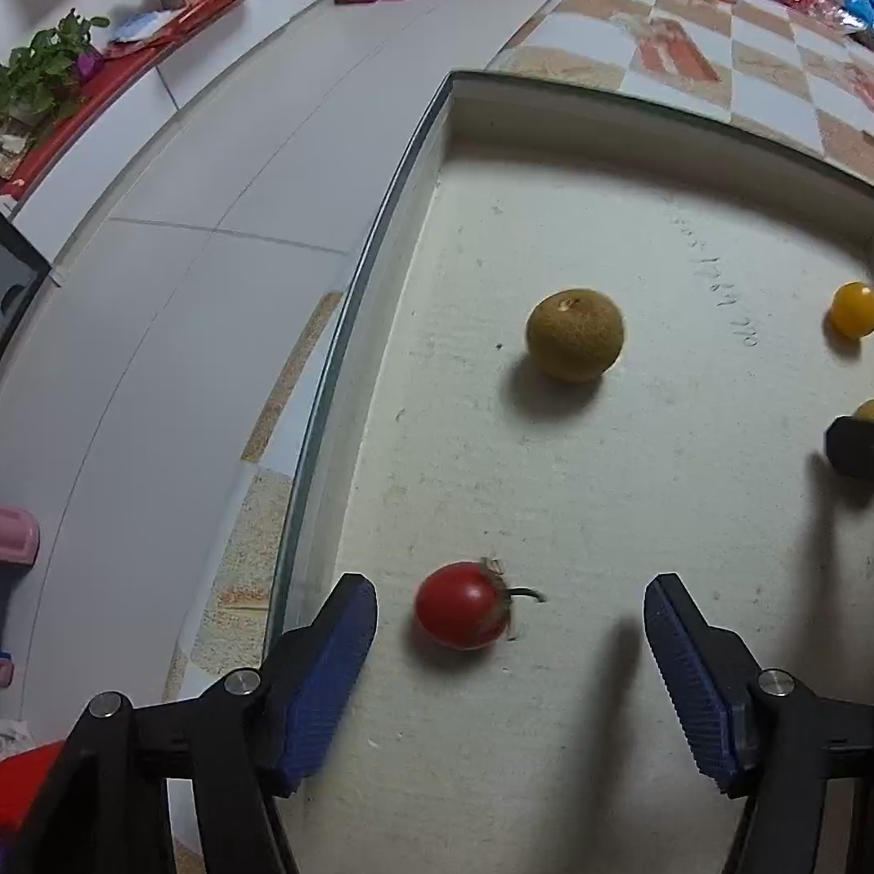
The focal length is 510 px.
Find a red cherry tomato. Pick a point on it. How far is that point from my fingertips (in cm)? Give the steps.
Where the fingertips would meet: pixel (508, 581), depth ≈ 13.1 cm
Red cherry tomato: pixel (462, 606), depth ≈ 11.1 cm
Ahead = object depth − fingertip depth = 11.1 − 13.1 = -2.0 cm
Right of the fingertips ≈ -1.0 cm
Down from the fingertips ≈ 0.1 cm
Straight-line distance = √(ahead² + right² + down²) = √((-2.0)² + (-1.0)² + 0.1²) = 2.2 cm
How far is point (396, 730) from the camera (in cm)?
11.8
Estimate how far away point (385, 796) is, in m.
0.112
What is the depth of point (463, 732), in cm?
11.9
